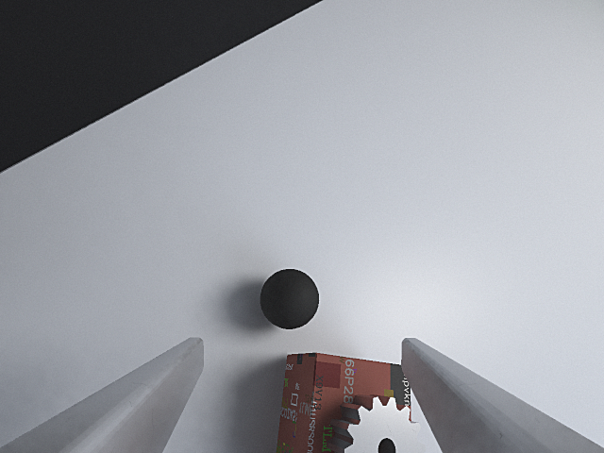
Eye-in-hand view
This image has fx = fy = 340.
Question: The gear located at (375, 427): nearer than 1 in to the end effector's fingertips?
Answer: No.

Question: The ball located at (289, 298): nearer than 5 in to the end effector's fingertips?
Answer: Yes.

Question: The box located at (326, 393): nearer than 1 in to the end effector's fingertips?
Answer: No.

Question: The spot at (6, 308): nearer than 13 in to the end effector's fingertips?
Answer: Yes.

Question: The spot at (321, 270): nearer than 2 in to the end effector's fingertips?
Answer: No.

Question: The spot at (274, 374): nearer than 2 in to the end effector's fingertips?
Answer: No.

